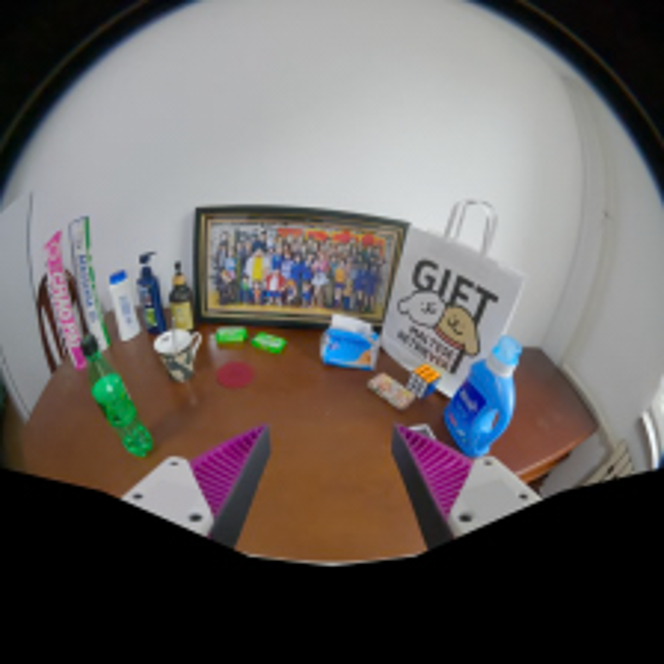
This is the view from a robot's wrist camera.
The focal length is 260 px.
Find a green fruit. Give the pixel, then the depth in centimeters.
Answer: This photo doesn't show any green fruit.
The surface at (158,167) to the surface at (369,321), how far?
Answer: 86.1 cm
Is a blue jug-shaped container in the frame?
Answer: yes
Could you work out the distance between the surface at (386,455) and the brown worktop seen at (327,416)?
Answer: 14.5 cm
